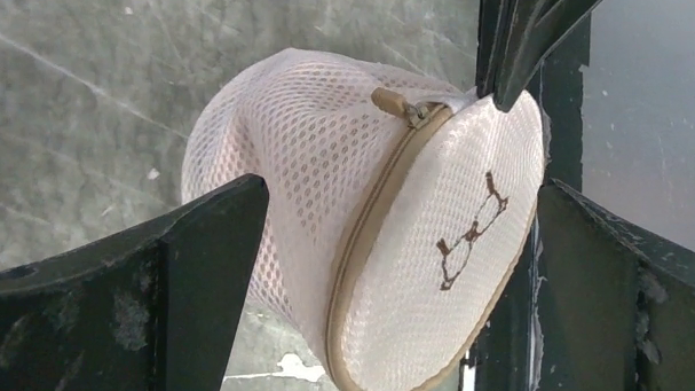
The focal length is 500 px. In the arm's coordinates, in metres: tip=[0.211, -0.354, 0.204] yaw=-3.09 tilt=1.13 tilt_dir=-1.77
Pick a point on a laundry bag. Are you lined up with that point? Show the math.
Laundry bag: at (399, 167)
Spot straight below the gripper: (366, 188)
Error right in the image ≈ 0.010 m
Error up in the image ≈ 0.007 m
Image right, in the arm's axes = (cos(yaw), sin(yaw)) = (cos(-3.09), sin(-3.09)) = (-0.999, -0.052)
Image up, in the arm's axes = (-sin(yaw), cos(yaw)) = (0.052, -0.999)
Move = error right × image right + error up × image up = 0.010 × (-0.999, -0.052) + 0.007 × (0.052, -0.999) = (-0.010, -0.008) m
New position = tip + move = (0.211, -0.354) + (-0.010, -0.008) = (0.201, -0.362) m
Length of the move = √((-0.010)² + (-0.008)²) = 0.013 m
Lined up (within 0.02 m)? 0.013 < 0.02, so yes
